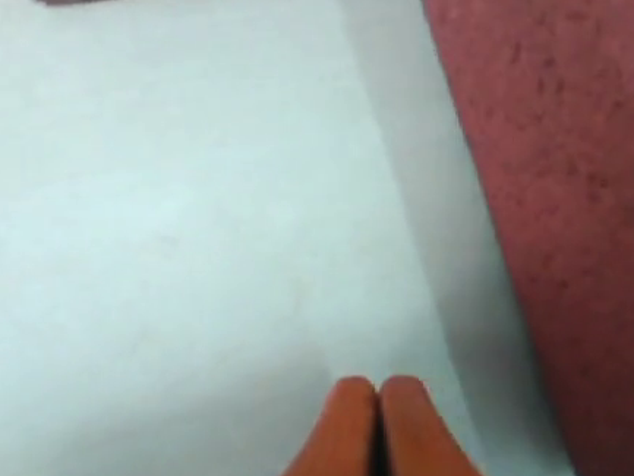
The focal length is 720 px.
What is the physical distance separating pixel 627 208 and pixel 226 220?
0.072 metres

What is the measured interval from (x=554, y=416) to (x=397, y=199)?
59mm

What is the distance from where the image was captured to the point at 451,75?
15.2 centimetres

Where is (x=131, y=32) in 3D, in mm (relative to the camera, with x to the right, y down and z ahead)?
(-34, -38, 139)

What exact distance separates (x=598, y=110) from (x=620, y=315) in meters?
0.035

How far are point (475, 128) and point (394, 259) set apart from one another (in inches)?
1.27

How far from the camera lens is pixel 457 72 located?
149 millimetres

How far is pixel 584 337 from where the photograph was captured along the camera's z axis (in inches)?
5.19

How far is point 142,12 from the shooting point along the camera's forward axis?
0.139 metres

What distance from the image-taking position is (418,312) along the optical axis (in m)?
0.148

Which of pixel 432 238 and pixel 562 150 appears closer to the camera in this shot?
pixel 562 150

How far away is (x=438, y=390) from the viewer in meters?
0.148

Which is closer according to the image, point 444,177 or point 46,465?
point 46,465

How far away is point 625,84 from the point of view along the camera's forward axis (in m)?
0.105

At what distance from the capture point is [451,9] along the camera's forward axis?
145 millimetres

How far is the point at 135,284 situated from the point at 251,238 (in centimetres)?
2.3

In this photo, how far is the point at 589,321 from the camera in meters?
0.129

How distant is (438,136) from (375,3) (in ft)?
0.101

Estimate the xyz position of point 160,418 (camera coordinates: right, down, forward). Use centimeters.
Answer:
(-2.8, 3.3, 13.3)

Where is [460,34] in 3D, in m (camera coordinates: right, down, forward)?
(0.029, -0.041, 0.144)
